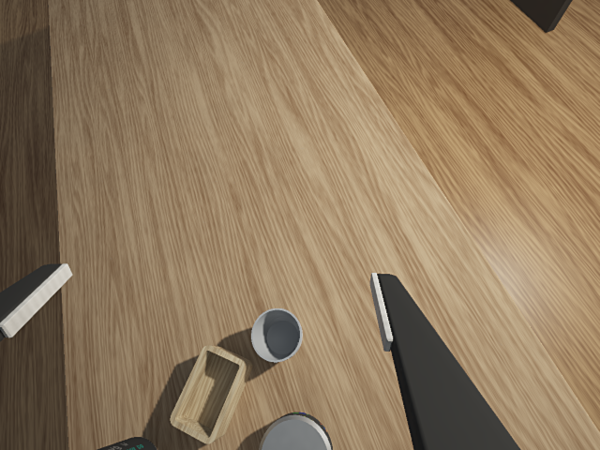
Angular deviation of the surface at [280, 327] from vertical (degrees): 90
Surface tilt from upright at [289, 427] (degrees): 90
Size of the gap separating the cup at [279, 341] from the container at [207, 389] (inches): 0.9
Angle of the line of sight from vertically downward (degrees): 24
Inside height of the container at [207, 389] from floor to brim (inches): 1.3
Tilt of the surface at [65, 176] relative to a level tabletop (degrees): 0
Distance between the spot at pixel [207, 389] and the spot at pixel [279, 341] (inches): 4.4
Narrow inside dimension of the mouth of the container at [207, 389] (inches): 1.9
